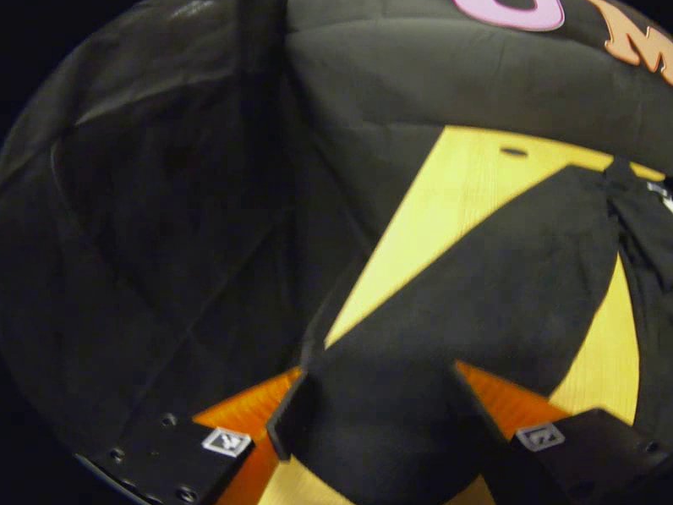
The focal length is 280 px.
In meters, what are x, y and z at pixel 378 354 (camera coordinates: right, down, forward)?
(0.022, 0.066, 0.142)

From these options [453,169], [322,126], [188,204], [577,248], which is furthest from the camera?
[322,126]

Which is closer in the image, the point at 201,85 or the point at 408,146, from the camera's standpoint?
the point at 201,85

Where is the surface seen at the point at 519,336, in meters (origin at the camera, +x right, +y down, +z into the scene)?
(0.108, 0.058, 0.126)

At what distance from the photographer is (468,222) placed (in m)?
0.220

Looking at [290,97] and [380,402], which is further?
[290,97]

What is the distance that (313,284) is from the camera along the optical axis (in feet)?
2.421

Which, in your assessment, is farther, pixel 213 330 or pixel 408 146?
pixel 408 146

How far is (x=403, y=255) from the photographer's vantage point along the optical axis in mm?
203

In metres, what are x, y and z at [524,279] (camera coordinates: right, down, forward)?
(0.134, 0.022, 0.157)

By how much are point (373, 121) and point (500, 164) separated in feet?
1.298

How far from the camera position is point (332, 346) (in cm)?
15.1

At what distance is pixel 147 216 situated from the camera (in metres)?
0.335

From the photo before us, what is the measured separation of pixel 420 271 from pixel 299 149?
23.69 inches

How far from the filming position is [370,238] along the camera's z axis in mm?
895

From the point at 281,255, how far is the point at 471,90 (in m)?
0.625

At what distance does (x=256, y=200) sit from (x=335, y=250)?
0.323 m

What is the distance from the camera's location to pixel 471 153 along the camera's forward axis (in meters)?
0.356

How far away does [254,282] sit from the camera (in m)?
0.566

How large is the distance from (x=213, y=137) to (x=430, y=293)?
46.6 cm

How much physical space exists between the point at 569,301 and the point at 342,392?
0.167m

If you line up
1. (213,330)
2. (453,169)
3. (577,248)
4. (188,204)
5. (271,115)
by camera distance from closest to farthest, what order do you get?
(577,248) → (453,169) → (188,204) → (213,330) → (271,115)

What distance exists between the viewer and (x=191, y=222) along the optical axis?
0.413 meters
